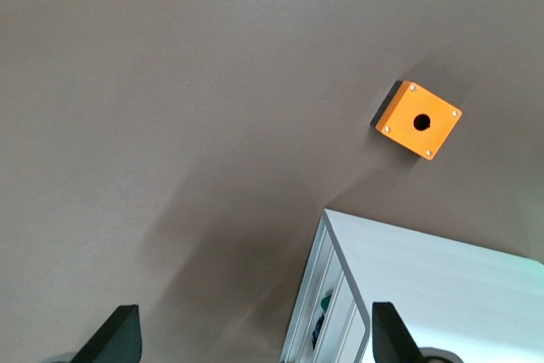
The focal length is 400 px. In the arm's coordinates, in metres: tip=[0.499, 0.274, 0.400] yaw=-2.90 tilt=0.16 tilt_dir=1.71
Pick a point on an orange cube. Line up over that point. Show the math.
Orange cube: pixel (419, 120)
Spot straight below the gripper: (275, 132)
Offset right in the image ≈ 0.183 m
Offset up in the image ≈ 0.022 m
Image right, in the arm's axes = (cos(yaw), sin(yaw)) = (cos(-2.90), sin(-2.90)) = (-0.971, -0.239)
Image up, in the arm's axes = (-sin(yaw), cos(yaw)) = (0.239, -0.971)
Move = offset right × image right + offset up × image up = 0.183 × (-0.971, -0.239) + 0.022 × (0.239, -0.971) = (-0.172, -0.065) m
Goal = tip + move = (0.499, 0.274) + (-0.172, -0.065) = (0.327, 0.209) m
Length of the move = √((-0.172)² + (-0.065)²) = 0.184 m
Lined up already (within 0.02 m)? 0.184 ≥ 0.02, so no
